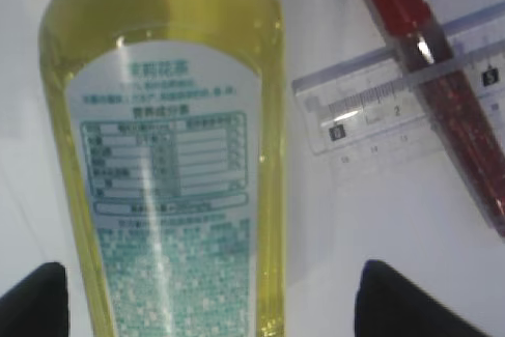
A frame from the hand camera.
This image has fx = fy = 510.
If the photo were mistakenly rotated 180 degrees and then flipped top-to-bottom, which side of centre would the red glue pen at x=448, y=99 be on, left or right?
Left.
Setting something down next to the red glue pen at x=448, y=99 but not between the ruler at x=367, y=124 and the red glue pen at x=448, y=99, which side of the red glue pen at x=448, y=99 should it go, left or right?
Right.
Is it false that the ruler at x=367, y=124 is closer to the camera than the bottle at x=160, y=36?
Yes.
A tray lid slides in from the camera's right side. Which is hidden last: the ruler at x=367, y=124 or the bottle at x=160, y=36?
The bottle.
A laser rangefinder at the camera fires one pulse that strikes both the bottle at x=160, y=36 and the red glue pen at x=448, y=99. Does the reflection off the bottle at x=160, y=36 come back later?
No.
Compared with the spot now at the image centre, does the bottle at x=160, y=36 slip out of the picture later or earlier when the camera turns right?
Earlier.
